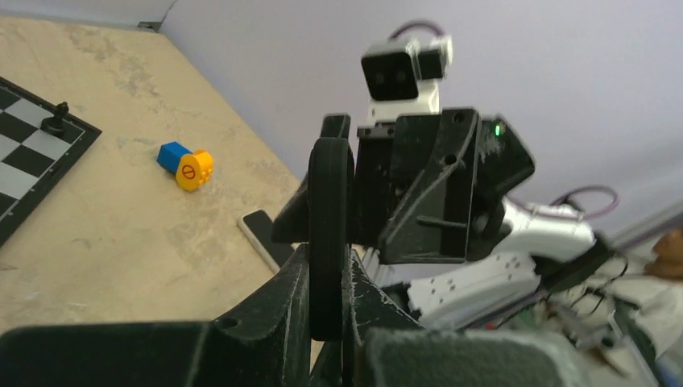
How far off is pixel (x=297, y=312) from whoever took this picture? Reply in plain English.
From the look of it, pixel (x=297, y=312) is 8.8 cm from the camera.

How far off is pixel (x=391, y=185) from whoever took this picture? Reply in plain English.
From the look of it, pixel (x=391, y=185) is 25.3 cm from the camera.

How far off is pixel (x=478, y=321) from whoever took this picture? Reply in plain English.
From the look of it, pixel (x=478, y=321) is 83.2 cm from the camera.

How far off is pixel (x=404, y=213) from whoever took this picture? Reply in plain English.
From the look of it, pixel (x=404, y=213) is 19.4 cm from the camera.

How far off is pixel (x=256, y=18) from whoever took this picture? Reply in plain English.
From the look of it, pixel (x=256, y=18) is 76.1 cm from the camera.

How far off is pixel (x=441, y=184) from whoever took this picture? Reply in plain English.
From the look of it, pixel (x=441, y=184) is 21.8 cm from the camera.

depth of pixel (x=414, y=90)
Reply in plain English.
Pixel (x=414, y=90) is at a depth of 26.9 cm.

